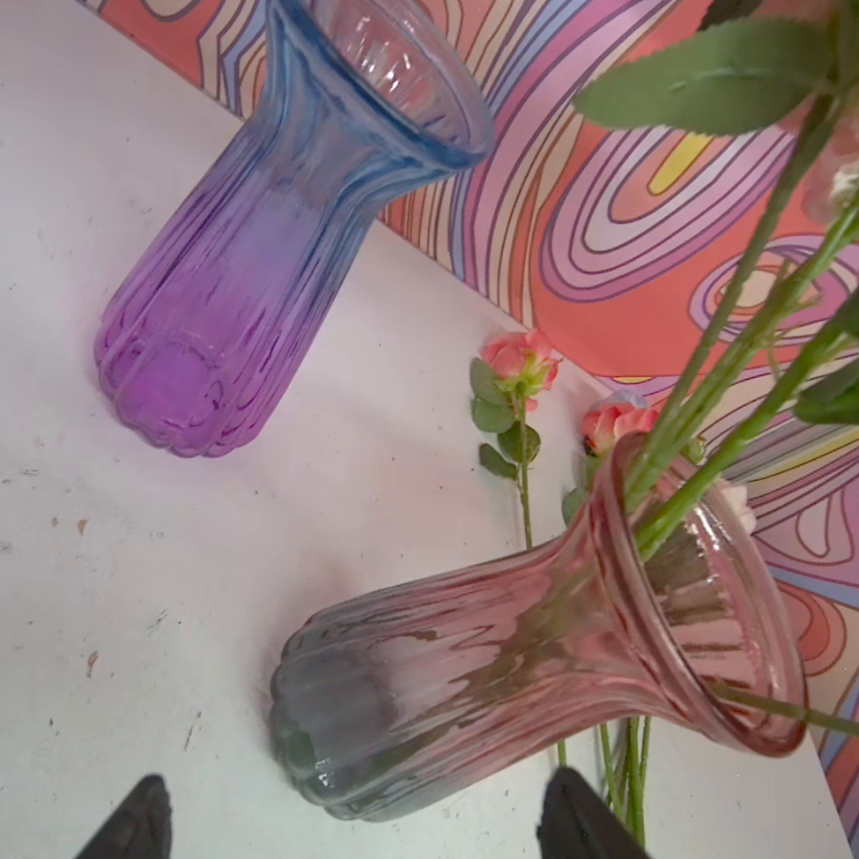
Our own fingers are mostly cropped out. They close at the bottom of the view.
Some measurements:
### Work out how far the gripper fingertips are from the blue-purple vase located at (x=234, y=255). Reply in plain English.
Approximately 9 inches.

